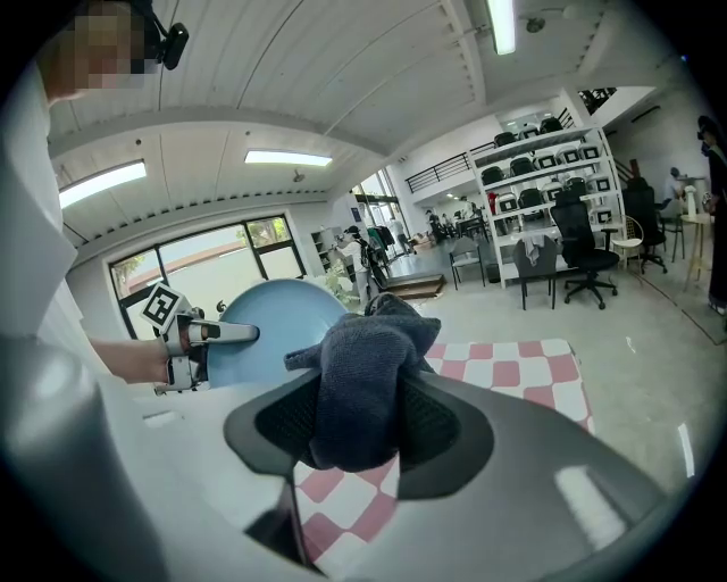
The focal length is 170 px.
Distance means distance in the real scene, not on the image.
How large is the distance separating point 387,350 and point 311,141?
2.952m

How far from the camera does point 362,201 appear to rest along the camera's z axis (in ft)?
16.160

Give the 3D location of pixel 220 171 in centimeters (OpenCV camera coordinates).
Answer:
(-192.0, -158.3, 171.1)

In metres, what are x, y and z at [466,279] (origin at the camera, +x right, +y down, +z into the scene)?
(1.902, -0.121, 2.799)

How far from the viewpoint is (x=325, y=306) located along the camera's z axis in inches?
10.07

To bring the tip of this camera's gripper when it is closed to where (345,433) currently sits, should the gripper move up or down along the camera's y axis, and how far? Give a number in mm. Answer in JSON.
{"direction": "down", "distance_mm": 33}

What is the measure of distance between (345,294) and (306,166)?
10.323 ft

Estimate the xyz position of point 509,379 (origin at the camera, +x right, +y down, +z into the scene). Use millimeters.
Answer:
(335, 210, 286)

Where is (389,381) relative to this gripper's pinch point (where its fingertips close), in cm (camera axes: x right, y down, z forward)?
(2.3, 0.0, -1.8)

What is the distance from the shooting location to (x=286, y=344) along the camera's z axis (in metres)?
0.234

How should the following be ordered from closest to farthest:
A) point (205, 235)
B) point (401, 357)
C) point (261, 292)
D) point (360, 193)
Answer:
1. point (401, 357)
2. point (261, 292)
3. point (205, 235)
4. point (360, 193)

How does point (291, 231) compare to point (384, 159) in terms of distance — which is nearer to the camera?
point (384, 159)

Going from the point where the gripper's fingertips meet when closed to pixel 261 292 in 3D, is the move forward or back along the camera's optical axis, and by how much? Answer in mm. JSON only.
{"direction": "forward", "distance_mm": 159}

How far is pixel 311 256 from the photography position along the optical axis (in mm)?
3588

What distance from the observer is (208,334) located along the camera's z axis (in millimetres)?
199

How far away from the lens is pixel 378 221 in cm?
519.6

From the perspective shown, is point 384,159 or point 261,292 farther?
point 384,159

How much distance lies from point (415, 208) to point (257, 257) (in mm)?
4954

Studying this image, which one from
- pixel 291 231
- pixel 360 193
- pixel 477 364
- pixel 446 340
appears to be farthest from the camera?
pixel 360 193

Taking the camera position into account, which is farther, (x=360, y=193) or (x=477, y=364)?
(x=360, y=193)

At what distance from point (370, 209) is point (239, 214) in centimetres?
366.2

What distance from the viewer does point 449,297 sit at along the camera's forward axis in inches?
98.19

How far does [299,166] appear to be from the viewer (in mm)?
2543

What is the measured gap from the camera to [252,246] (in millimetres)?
2983

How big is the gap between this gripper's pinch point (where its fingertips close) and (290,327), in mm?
172

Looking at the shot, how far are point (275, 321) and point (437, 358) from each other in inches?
17.60

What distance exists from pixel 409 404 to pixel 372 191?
5894 mm
